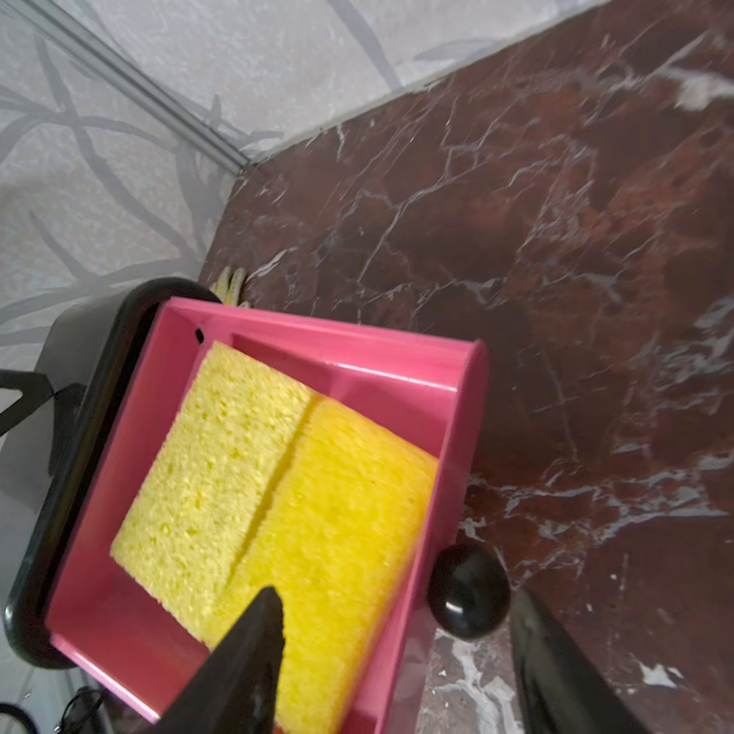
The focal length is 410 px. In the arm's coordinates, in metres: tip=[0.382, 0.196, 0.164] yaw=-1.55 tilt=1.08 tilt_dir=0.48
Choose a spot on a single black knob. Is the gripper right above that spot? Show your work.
Single black knob: at (466, 590)
Going straight down, the gripper lands at: (595, 596)
Offset right in the image: about -0.012 m
Offset up in the image: about 0.003 m
Image right, in the arm's axes = (cos(yaw), sin(yaw)) = (cos(-1.55), sin(-1.55)) = (0.021, -1.000)
Image up, in the arm's axes = (-sin(yaw), cos(yaw)) = (1.000, 0.021)
Move = offset right * image right + offset up * image up = -0.012 * (0.021, -1.000) + 0.003 * (1.000, 0.021) = (0.003, 0.012) m
Target = tip + move = (0.382, 0.196) + (0.003, 0.012) = (0.385, 0.208) m
Length of the move = sqrt(0.003^2 + 0.012^2) = 0.012 m
Lined up (within 0.02 m)? 0.012 < 0.02, so yes
